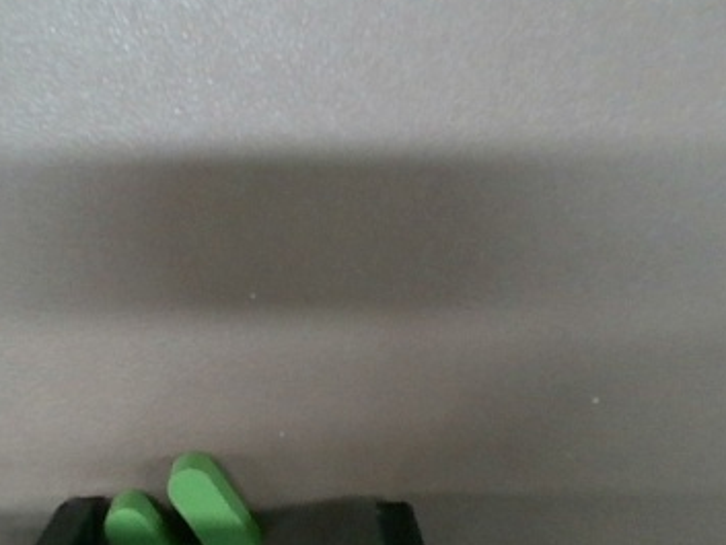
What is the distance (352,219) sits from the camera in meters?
0.146

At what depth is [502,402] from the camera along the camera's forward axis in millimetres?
157

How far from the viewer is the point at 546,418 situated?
15.9 cm

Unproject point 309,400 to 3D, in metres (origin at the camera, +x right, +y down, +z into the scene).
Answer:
(-0.010, 0.024, 0.152)

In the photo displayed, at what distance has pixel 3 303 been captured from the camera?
5.56 inches

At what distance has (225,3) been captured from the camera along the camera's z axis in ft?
0.443

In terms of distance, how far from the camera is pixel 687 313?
0.157m

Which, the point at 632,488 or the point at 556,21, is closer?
the point at 556,21

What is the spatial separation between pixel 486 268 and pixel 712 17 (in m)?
0.060

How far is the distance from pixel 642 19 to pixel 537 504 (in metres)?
0.093

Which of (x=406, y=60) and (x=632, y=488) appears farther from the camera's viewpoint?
(x=632, y=488)

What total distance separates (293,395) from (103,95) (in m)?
0.065

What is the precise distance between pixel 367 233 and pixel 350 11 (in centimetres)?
4.0

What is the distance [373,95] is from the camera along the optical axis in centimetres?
14.2

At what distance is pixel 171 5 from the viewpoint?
13.4 centimetres

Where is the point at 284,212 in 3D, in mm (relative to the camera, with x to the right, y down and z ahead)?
(-14, -11, 144)

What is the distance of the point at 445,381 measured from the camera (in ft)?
0.507

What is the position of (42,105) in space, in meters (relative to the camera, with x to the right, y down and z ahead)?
(-0.057, -0.029, 0.135)

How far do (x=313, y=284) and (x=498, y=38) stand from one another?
5.5cm

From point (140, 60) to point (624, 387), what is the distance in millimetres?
109
